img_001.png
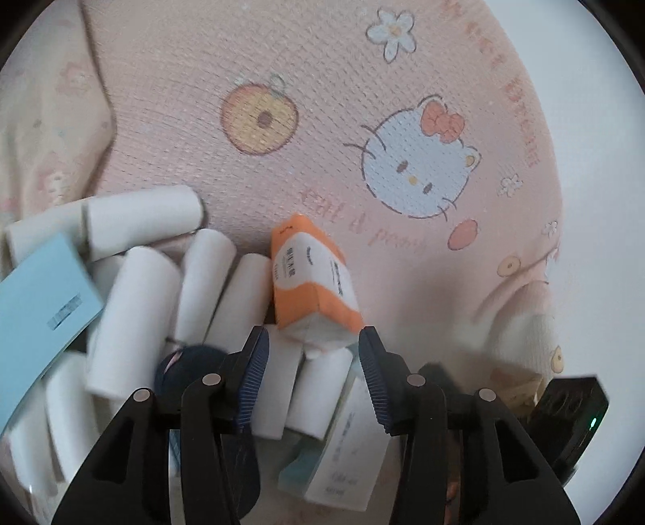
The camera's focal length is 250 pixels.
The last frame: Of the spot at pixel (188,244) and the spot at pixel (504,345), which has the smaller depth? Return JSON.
{"result": "spot at pixel (188,244)"}

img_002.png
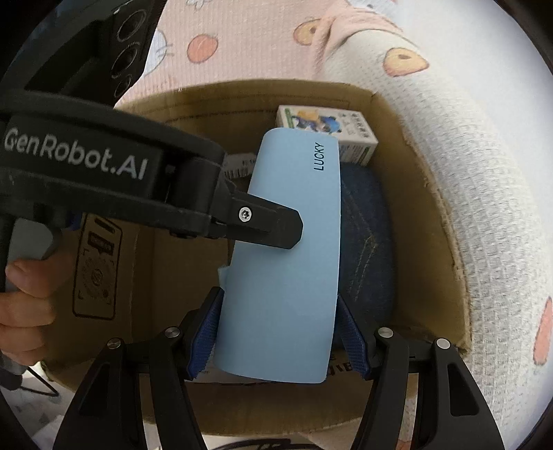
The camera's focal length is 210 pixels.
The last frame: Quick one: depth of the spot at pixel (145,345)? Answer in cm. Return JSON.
{"result_cm": 6.6}

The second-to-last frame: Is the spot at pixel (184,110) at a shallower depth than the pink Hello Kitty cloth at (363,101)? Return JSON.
{"result": true}

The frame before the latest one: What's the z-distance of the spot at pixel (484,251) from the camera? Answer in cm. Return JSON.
{"result_cm": 40.0}

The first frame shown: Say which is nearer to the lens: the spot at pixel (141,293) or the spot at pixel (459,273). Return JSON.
{"result": "spot at pixel (141,293)"}

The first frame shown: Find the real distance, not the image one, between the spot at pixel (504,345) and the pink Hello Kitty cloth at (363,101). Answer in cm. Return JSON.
{"result_cm": 54.9}

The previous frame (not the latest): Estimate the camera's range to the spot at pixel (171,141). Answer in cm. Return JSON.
{"result_cm": 16.8}

